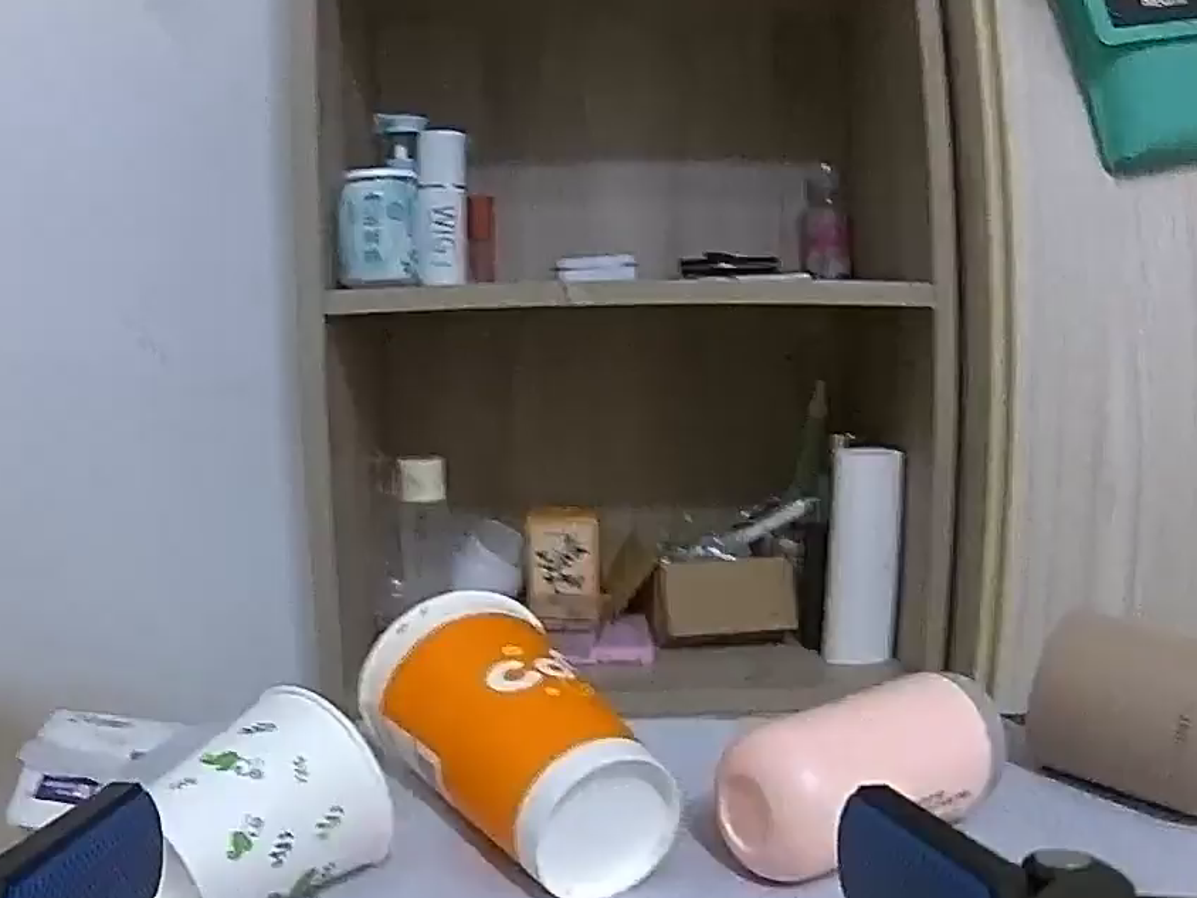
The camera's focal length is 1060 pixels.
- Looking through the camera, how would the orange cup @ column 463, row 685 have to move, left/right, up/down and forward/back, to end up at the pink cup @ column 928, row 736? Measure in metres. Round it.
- Right 0.18m; down 0.02m; back 0.04m
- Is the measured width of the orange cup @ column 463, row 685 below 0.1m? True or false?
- True
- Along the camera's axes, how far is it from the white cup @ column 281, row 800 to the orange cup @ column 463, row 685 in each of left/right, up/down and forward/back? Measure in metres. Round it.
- Right 0.06m; up 0.03m; forward 0.06m
